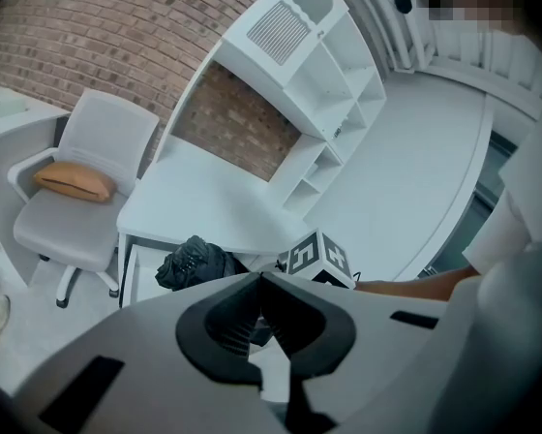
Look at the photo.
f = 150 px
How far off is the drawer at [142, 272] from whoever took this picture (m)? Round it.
0.31 metres
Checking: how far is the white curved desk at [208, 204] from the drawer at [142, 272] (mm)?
283 millimetres
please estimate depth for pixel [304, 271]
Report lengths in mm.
161 millimetres
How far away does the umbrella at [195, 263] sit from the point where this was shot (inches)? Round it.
6 inches
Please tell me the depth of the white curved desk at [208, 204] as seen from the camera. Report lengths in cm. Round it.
44 centimetres
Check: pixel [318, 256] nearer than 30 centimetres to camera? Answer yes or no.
yes
